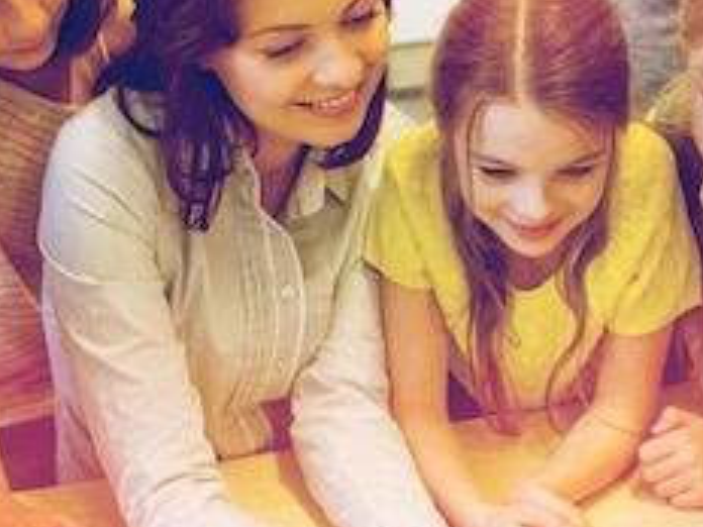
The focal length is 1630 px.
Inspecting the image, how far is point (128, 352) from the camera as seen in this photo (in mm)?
1271

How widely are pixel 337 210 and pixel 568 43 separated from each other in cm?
25

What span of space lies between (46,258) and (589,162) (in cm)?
44

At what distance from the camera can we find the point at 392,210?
4.52ft

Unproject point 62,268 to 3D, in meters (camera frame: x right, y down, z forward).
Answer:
(-0.23, 0.00, 1.28)

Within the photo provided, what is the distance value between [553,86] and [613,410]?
0.29 m

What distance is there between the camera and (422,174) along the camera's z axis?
138cm

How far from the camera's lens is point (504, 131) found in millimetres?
1281

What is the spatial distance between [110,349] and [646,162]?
1.58 ft

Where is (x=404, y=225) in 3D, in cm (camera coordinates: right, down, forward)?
(4, -3, 137)

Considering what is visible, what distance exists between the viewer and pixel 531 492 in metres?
1.27

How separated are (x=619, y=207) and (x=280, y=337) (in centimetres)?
31

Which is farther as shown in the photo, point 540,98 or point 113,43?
point 113,43

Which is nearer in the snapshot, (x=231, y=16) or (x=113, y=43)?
(x=231, y=16)

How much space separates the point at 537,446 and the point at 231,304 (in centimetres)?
29

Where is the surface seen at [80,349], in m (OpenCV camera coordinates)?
(-0.21, 0.07, 1.28)

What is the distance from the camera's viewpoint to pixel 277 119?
129 cm

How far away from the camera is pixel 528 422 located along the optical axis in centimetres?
142

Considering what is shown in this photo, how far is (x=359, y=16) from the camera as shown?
4.20 feet

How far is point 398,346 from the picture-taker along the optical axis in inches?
54.4

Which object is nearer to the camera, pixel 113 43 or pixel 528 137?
pixel 528 137
